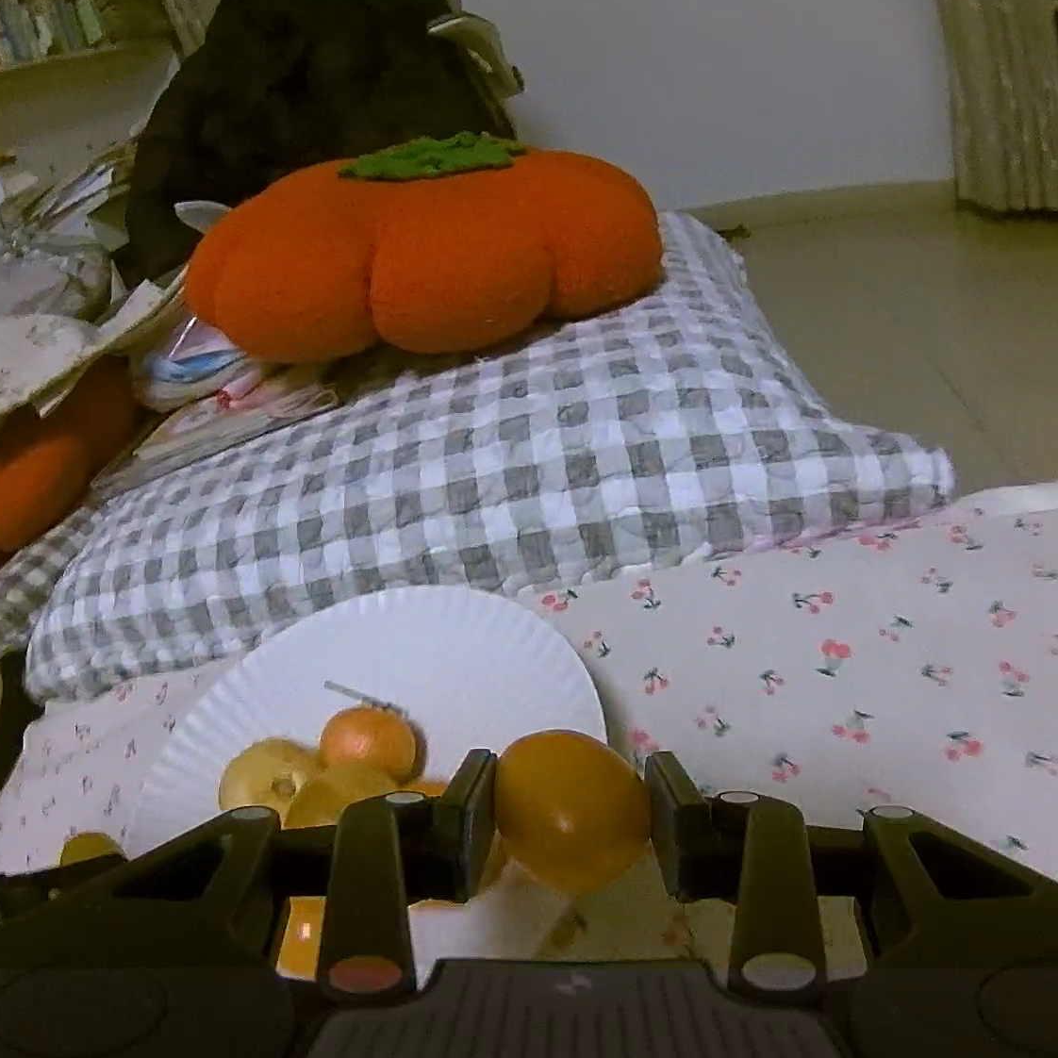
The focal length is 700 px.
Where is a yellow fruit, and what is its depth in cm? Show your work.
Location: (568, 801)
Opposite edges: (505, 752), (630, 864)
Size in the image = √((630 - 505)² + (864 - 752)²) = 168 px
Physical size ≈ 3.2 cm
Distance = focal length × physical size / size in the image = 700 × 3.2 / 168 = 13.3 cm
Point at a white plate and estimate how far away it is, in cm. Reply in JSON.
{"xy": [469, 661], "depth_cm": 28.0}
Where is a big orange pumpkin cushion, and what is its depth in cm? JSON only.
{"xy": [327, 265], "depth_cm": 37.2}
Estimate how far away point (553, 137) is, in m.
1.748
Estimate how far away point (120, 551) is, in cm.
39.9
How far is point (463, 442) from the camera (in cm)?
35.4
